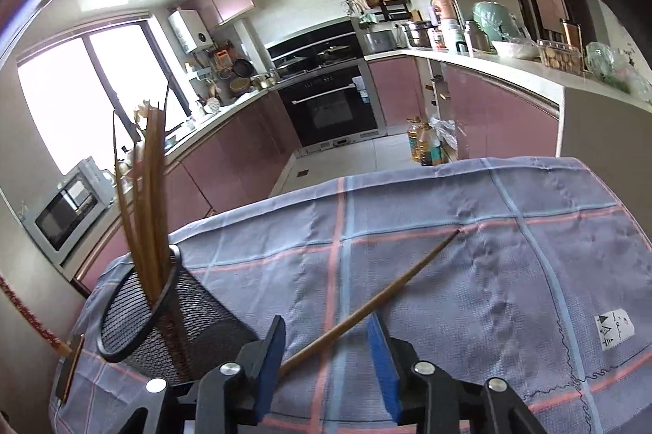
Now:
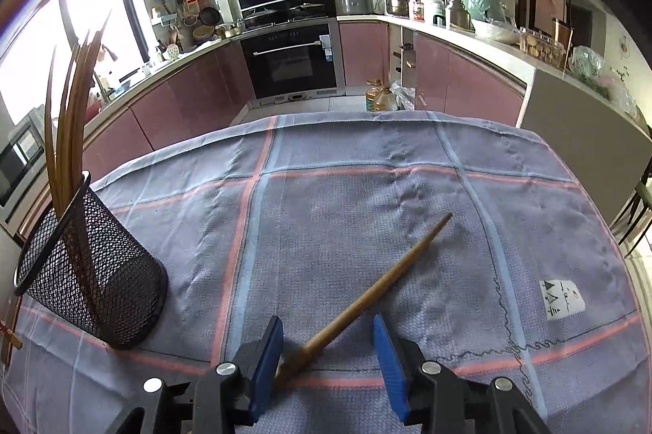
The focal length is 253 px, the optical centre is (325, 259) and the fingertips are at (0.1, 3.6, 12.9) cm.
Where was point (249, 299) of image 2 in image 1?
[348, 361]
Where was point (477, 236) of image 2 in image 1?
[540, 283]
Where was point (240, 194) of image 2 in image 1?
[326, 261]
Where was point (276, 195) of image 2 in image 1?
[362, 262]
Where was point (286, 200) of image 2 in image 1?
[372, 267]
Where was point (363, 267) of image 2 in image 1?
[448, 324]
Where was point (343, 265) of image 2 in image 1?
[430, 325]
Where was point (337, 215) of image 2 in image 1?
[419, 278]
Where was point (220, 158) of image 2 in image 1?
[296, 223]
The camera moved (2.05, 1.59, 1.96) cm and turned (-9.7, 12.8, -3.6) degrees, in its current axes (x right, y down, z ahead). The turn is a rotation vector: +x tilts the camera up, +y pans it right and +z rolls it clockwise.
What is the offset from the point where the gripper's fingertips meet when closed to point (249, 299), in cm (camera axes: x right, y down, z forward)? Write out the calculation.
In image 1: (348, 361)
Lens distortion: too large to triangulate
Depth ~ 14.2 cm
Right of the camera = (x - centre x) * depth / focal length = (249 - 325) * 14.2 / 253 = -4.3 cm
Down from the camera = (y - centre y) * depth / focal length = (299 - 259) * 14.2 / 253 = 2.2 cm
Offset = (right, down, depth) - fingertips = (-4.3, 2.2, 14.2) - (0.1, 3.6, 12.9) = (-4.4, -1.4, 1.3) cm
Between the fingers? no
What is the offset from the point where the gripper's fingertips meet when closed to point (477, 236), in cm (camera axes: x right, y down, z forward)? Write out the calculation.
In image 1: (540, 283)
Lens distortion: too large to triangulate
Depth ~ 14.3 cm
Right of the camera ~ 9.9 cm
Down from the camera ~ -1.5 cm
Offset = (right, down, depth) - fingertips = (9.9, -1.5, 14.3) - (0.1, 3.6, 12.9) = (9.8, -5.1, 1.4) cm
Between the fingers? no
